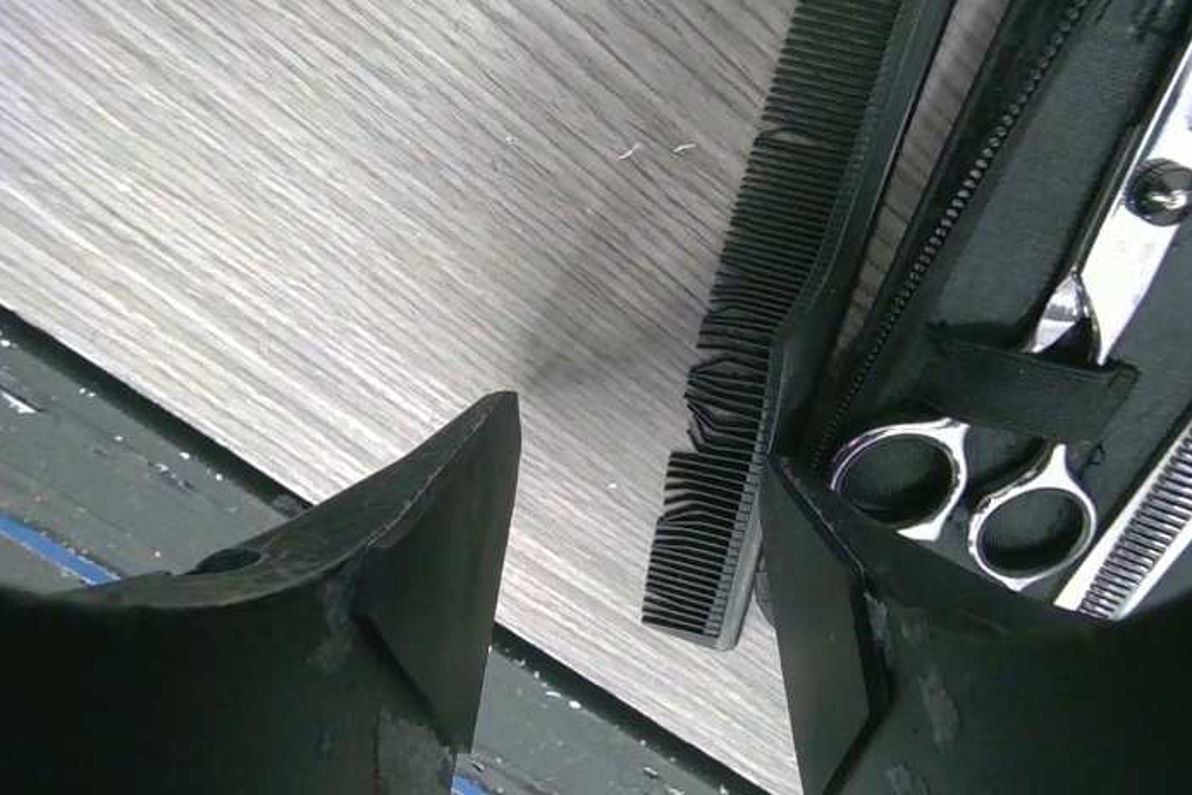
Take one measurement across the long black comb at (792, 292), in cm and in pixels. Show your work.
Real size ~ 2.4 cm
Opposite edges: (719, 268), (843, 310)
Apparent size = sqrt((843 - 719)**2 + (310 - 268)**2) = 131 px
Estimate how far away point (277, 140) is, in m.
0.14
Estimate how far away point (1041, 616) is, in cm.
6.8
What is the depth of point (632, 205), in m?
0.13
